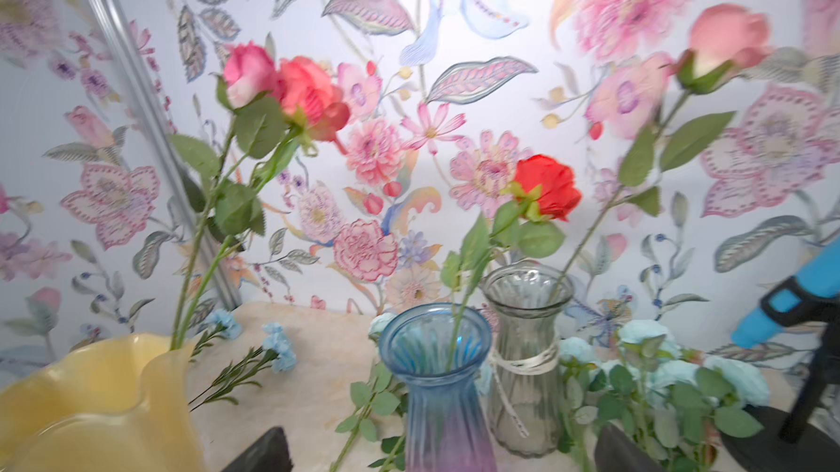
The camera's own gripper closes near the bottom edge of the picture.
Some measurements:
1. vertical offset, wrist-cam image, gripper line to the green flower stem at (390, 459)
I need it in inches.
down: 11.3
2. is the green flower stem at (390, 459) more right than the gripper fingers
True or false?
false
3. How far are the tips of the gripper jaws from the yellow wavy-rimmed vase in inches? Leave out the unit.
11.6
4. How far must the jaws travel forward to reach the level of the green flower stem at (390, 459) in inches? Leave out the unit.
7.6
